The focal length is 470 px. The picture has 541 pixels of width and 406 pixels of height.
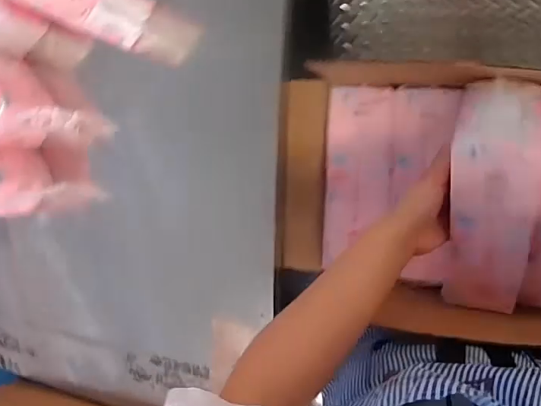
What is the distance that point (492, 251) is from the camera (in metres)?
0.44

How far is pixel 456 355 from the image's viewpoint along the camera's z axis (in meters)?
0.43

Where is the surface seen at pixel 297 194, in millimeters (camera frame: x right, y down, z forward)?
(36, -11, 618)

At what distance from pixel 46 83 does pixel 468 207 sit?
27.03 inches

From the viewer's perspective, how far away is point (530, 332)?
1.472 ft

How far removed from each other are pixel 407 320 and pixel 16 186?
0.57 metres

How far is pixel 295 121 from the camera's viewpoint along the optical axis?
60.2 centimetres

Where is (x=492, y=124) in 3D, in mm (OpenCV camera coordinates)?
(197, -71, 381)

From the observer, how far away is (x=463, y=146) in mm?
389

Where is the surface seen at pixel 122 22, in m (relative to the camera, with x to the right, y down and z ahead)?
(-0.206, -0.244, 0.584)

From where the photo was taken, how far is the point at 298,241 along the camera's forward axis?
62.7cm

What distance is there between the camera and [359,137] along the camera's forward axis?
583 millimetres

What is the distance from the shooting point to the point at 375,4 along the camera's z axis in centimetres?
81.4

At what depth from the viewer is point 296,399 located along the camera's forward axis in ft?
1.18
